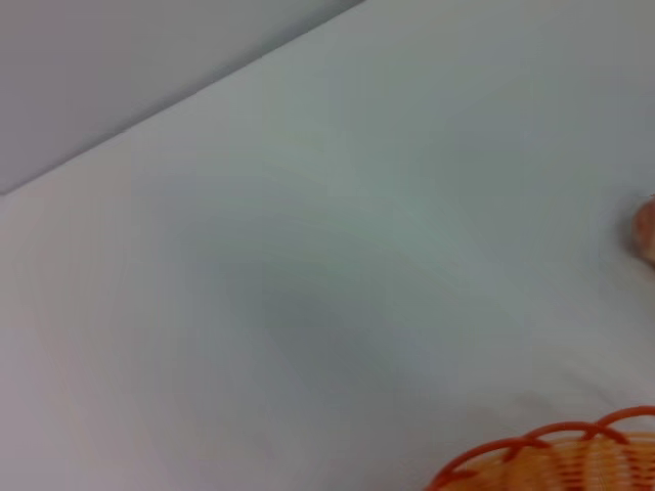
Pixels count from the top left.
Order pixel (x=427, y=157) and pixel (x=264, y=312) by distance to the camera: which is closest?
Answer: pixel (x=264, y=312)
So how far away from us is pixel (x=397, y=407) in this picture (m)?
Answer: approximately 0.276 metres
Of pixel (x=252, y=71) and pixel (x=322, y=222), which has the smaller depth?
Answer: pixel (x=322, y=222)
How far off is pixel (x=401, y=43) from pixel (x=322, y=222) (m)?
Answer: approximately 0.187 metres
